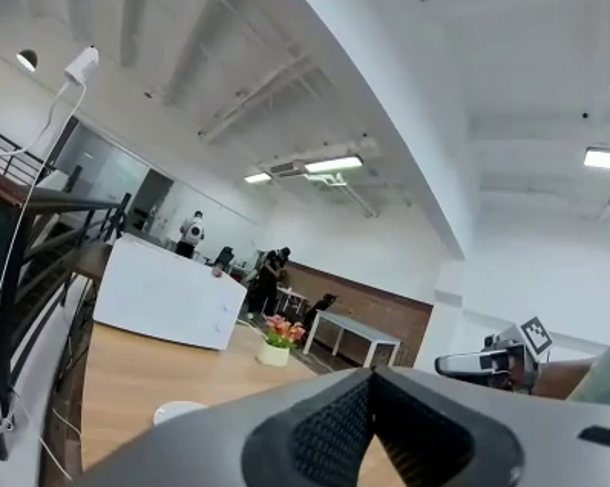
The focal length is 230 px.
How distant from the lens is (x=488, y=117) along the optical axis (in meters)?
1.842

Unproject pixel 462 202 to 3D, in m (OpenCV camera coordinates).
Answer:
(1.739, -0.484, 2.189)

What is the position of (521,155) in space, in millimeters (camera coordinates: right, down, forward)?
(2433, -1091, 1840)

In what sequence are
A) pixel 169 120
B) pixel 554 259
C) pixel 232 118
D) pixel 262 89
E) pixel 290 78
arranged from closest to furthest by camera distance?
1. pixel 554 259
2. pixel 290 78
3. pixel 262 89
4. pixel 232 118
5. pixel 169 120

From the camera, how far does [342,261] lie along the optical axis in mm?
4499

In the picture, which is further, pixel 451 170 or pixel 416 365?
pixel 416 365

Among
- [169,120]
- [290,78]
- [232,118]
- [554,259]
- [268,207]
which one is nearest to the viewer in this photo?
[554,259]

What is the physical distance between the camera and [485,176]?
2488mm

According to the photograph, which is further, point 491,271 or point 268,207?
point 268,207

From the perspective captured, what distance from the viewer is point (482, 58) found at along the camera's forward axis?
1.373 metres

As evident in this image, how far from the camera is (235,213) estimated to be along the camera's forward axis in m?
6.528

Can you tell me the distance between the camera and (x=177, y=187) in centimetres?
601.4

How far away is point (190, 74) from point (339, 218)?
13.559 feet

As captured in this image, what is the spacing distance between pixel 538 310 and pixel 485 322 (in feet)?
2.323

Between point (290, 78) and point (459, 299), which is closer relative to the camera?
point (459, 299)

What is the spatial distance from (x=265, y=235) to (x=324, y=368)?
4.559 meters

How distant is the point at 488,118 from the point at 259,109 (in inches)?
140.21

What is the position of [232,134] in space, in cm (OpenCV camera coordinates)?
(-172.5, -246.1, 512.3)

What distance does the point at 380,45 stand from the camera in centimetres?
109.6

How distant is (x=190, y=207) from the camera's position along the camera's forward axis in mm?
5994

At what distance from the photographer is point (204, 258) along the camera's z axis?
6167 millimetres

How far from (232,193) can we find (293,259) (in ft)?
8.475

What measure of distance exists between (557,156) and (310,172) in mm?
3494
